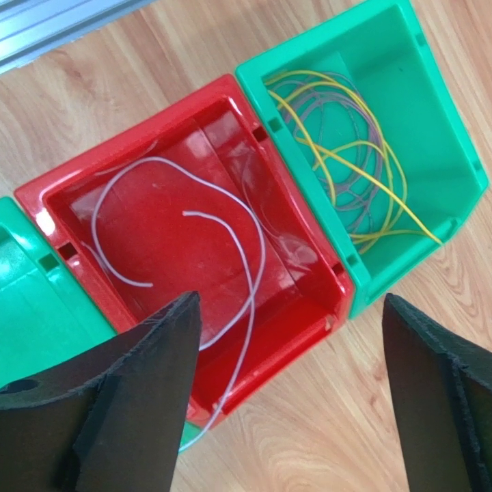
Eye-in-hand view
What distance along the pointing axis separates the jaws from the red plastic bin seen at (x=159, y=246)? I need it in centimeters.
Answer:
11.0 centimeters.
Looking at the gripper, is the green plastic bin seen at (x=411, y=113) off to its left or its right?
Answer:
Right.
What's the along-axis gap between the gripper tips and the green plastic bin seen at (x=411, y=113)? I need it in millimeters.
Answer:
191 millimeters.
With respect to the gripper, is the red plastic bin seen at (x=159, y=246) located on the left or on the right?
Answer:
Left.
